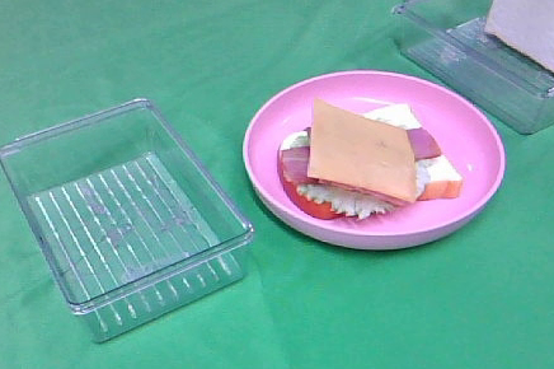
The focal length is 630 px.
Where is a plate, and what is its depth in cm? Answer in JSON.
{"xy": [468, 138], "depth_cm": 53.8}
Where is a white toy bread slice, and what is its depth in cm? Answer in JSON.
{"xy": [544, 28], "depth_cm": 61.1}
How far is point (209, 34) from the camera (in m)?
0.696
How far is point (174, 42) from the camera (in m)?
0.688
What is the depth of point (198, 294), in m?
0.451
